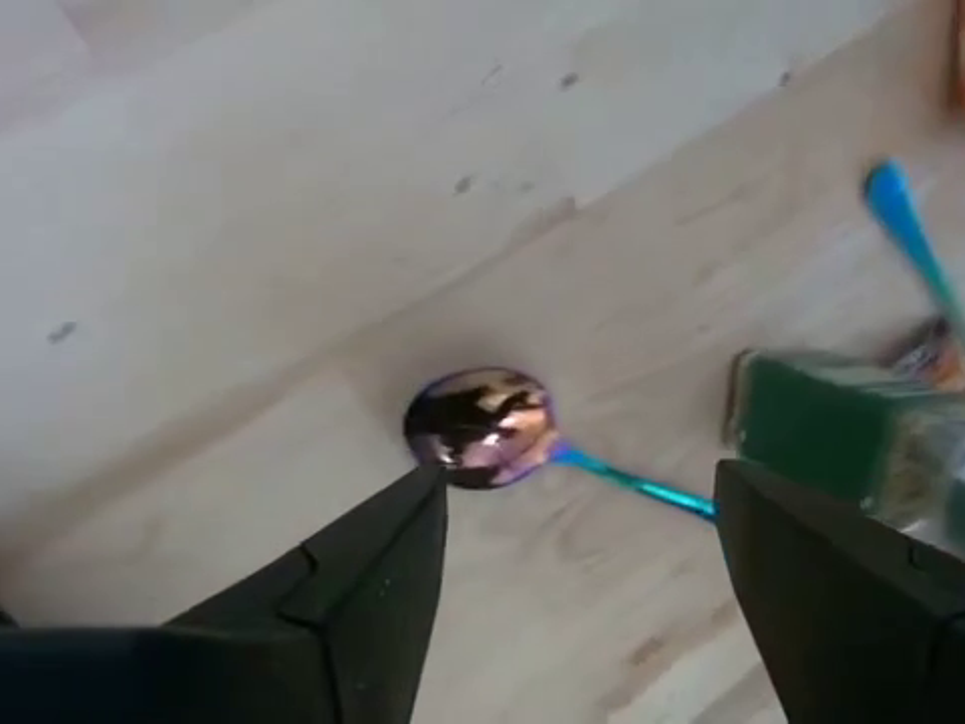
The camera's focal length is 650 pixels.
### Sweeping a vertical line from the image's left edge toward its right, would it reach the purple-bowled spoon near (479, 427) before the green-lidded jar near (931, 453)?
Yes

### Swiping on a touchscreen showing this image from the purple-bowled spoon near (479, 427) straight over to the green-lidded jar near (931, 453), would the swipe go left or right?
Right

